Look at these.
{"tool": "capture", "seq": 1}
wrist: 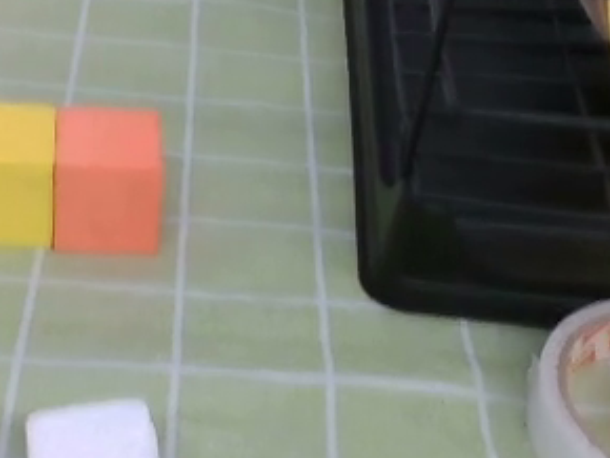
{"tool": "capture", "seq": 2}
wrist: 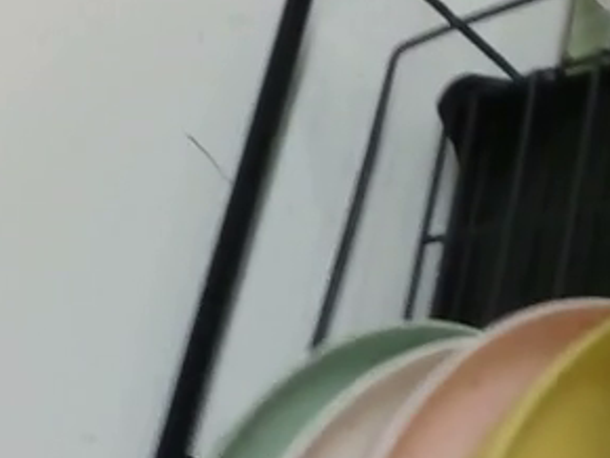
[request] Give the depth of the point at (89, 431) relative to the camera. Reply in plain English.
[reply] In this image, the depth of the point at (89, 431) is roughly 41.3 cm.
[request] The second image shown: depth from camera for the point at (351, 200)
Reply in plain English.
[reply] The camera is separated from the point at (351, 200) by 49.6 cm.
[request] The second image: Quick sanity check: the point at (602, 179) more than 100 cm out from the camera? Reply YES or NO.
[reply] NO
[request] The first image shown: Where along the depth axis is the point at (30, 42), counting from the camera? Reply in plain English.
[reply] From where the picture was taken, the point at (30, 42) is about 58.3 cm away.
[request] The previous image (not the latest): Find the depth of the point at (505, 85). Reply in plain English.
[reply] From where the picture was taken, the point at (505, 85) is about 56.5 cm away.
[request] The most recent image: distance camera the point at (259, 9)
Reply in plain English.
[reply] The estimated depth of the point at (259, 9) from the camera is 48.6 cm.
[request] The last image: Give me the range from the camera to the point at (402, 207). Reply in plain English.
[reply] Looking through the camera, the point at (402, 207) is about 51.4 cm away.
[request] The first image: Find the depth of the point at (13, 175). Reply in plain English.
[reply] The point at (13, 175) is at a depth of 44.0 cm.
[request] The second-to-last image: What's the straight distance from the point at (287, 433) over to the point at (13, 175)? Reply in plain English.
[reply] The distance of the point at (287, 433) from the point at (13, 175) is about 13.3 cm.
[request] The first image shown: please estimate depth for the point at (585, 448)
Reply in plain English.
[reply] The distance between the lens and the point at (585, 448) is 38.8 cm.
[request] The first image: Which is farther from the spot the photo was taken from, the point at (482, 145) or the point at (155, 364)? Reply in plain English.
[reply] Looking at the point at (482, 145) and the point at (155, 364), the one further back is the point at (482, 145).
